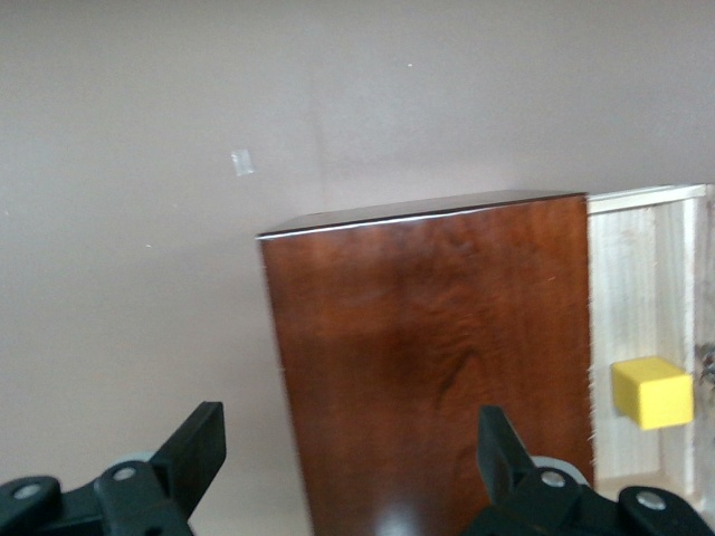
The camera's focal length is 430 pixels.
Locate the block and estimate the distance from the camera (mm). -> (x=650, y=393), 404 mm
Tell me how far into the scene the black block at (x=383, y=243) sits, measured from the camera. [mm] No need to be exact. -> I don't see the black block anywhere in the frame.
